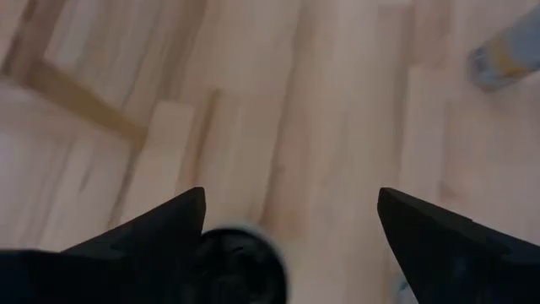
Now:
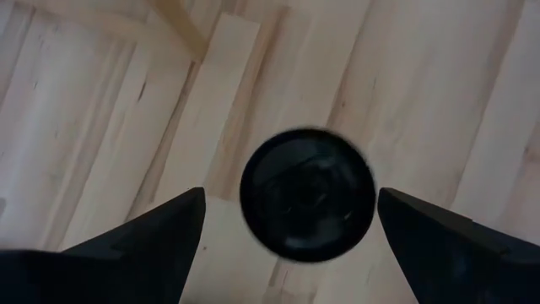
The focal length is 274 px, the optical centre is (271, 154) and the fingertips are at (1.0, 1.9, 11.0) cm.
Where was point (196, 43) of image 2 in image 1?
[134, 134]
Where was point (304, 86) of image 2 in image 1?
[242, 158]
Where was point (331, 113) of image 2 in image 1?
[269, 179]
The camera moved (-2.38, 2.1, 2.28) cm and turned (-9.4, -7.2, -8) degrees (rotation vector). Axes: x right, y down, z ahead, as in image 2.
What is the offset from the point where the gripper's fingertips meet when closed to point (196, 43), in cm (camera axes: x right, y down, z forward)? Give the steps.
In image 1: (134, 134)
Lens distortion: small
Corrected for the turn = (134, 134) rotated by (9.4, 7.2, 8) degrees = (178, 74)
Disparity in y = 74 - 43 = 31 px
Pixels from centre = 74 - 154 = -80 px
Depth = (focal length × move down - pixels from centre × move ahead) / disparity = (274 × 2.1 - (-80) × 2.28) / 31 = (575.4 - (-182.4)) / 31 = 757.8 / 31 = 24.4 cm
Right of the camera ≈ -6.8 cm
Down from the camera ≈ -10.0 cm
Offset = (right, down, depth) - fingertips = (-6.8, -10.0, 24.4) - (1.0, 1.9, 11.0) = (-7.8, -11.9, 13.4) cm
Would closing now pinch that exact spot? no
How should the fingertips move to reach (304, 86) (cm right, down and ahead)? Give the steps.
In image 1: (242, 158)
Lens distortion: small
Corrected for the turn = (242, 158) rotated by (9.4, 7.2, 8) degrees = (279, 111)
Disparity in x = 279 - 304 = -25 px
Pixels from centre = 279 - 271 = 8 px
Depth = (focal length × move right - pixels from centre × move ahead) / disparity = (274 × (-2.38) - 8 × 2.28) / (-25) = (-652.12 - 18.24) / (-25) = -670.36 / (-25) = 26.8 cm
Right of the camera = (x - centre x) × depth / focal length = (304 - 271) × 26.8 / 274 = 3.2 cm
Down from the camera = (y - centre y) × depth / focal length = (86 - 154) × 26.8 / 274 = -6.7 cm
Offset = (right, down, depth) - fingertips = (3.2, -6.7, 26.8) - (1.0, 1.9, 11.0) = (2.2, -8.6, 15.8) cm
Would closing now pinch that exact spot? no
